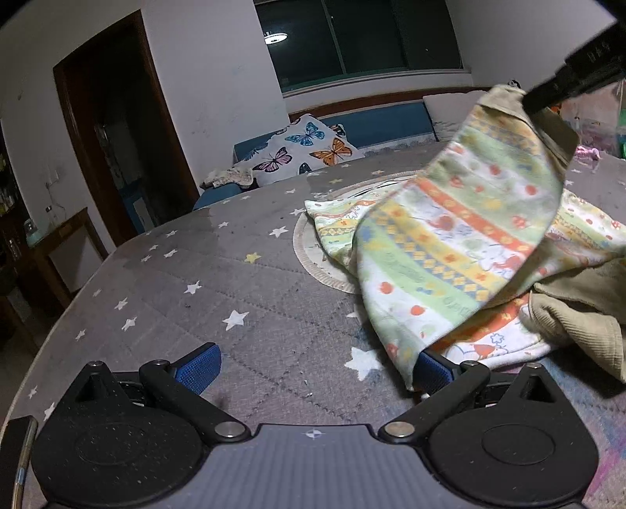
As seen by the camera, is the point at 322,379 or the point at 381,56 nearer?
the point at 322,379

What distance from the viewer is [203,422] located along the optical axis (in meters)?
0.062

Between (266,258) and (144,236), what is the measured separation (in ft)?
1.420

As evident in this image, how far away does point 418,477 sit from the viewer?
1.71 inches

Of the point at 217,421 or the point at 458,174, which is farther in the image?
the point at 458,174

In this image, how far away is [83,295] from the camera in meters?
0.409

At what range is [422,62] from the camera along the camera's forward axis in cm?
224.5

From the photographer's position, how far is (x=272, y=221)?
0.416 meters

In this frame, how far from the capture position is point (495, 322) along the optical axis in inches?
6.17

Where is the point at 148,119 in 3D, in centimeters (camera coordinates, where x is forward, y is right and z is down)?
(274.9, -202.1, -188.8)

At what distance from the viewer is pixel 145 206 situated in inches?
115.52

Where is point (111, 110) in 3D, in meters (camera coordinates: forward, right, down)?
(2.671, -2.685, -2.166)

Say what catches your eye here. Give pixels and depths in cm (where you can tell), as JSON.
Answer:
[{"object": "grey star-print bed cover", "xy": [219, 281], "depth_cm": 30.6}, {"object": "small patterned garment", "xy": [462, 250]}, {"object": "round cream mat", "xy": [313, 255], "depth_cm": 30.2}]

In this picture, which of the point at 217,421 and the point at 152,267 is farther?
the point at 152,267

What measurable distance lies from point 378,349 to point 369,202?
0.250m

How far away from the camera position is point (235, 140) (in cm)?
182.6

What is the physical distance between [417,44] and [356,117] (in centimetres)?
154.3

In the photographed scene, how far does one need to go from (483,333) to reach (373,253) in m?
0.091
